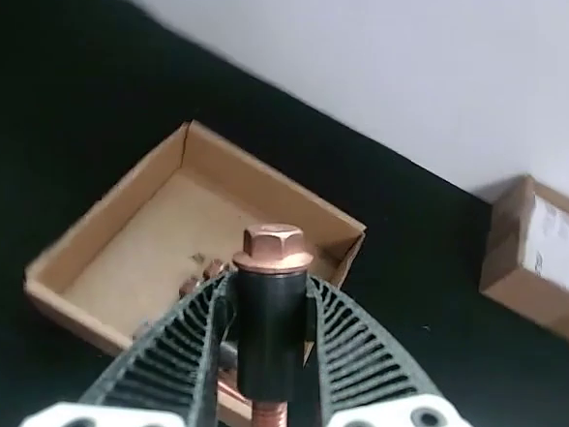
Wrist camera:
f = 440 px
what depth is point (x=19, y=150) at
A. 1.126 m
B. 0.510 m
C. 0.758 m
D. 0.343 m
D.
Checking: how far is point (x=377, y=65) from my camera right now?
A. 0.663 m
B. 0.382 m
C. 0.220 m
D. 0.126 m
B.
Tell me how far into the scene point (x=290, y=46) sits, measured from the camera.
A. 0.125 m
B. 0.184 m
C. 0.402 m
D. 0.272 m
C.
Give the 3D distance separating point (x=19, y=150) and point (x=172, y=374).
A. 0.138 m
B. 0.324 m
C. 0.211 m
B.
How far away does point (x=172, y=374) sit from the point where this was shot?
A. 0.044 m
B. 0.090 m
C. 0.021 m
B.
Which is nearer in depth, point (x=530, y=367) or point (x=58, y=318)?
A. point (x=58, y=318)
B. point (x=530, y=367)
A.
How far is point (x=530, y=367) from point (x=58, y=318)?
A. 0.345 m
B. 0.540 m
A.
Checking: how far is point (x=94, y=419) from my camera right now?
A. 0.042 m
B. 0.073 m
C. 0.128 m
B.
